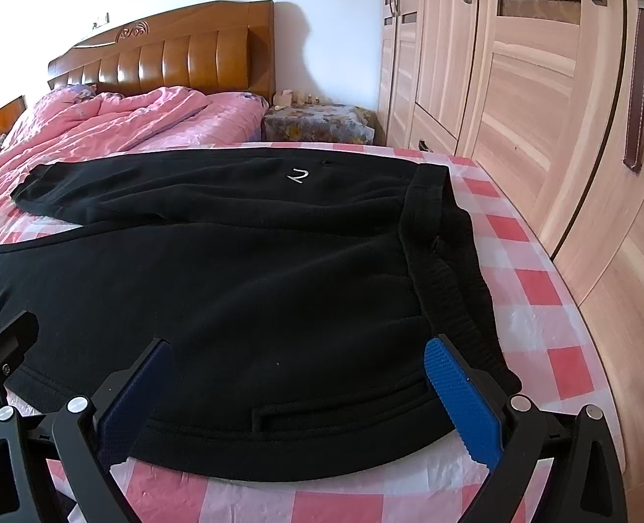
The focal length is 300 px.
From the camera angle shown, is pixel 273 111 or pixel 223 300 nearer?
pixel 223 300

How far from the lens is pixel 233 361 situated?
0.689 ft

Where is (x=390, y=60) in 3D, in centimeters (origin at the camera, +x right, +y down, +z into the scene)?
(33.8, -93.4, 116.5)

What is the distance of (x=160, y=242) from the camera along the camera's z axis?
0.294 meters

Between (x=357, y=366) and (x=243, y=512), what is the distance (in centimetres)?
13.0

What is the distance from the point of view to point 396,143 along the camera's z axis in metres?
1.199

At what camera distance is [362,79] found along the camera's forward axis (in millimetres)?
1522

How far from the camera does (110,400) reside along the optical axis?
0.064 meters

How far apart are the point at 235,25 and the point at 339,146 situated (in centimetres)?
134.4

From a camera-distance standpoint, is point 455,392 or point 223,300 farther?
point 223,300

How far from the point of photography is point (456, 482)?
15.0 cm

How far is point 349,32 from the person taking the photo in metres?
1.323

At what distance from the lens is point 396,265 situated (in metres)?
0.273

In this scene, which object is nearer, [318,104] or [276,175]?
[276,175]

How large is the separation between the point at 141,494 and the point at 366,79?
1.880m

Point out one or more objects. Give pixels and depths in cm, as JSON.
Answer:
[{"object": "waistband", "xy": [445, 264], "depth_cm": 28.2}]

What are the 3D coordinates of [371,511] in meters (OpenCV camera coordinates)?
(0.035, 0.157, 0.140)
